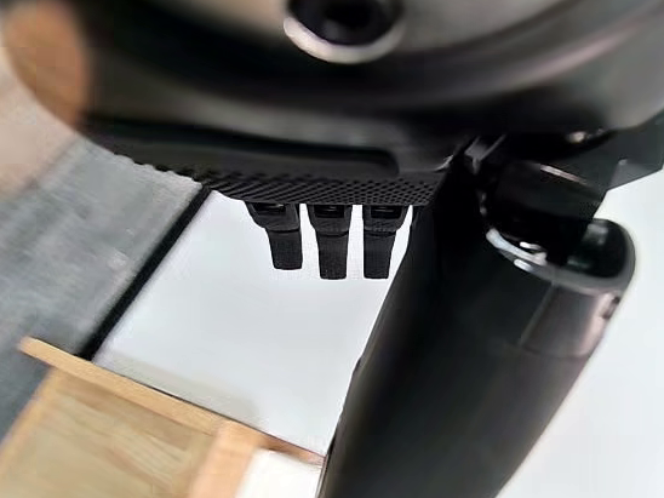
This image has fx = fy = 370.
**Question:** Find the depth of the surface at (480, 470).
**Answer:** 0.062 meters

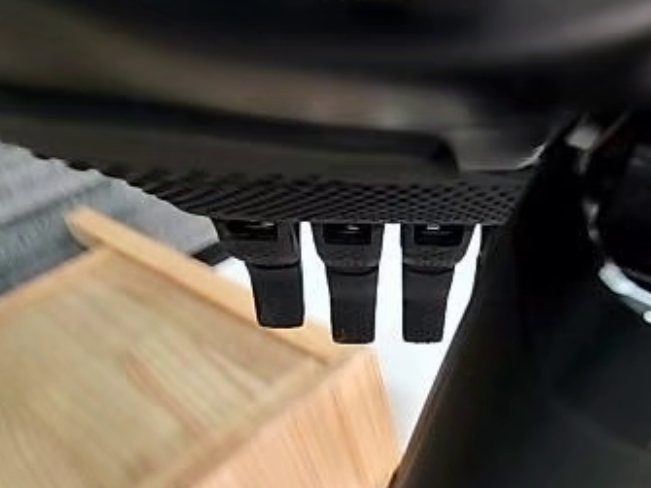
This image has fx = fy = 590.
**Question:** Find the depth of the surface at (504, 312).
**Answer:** 0.061 meters

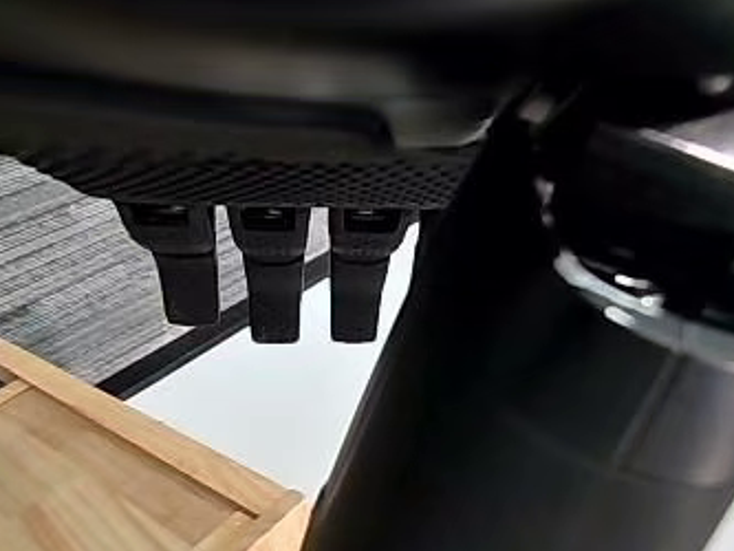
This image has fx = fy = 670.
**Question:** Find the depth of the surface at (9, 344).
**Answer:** 0.614 meters

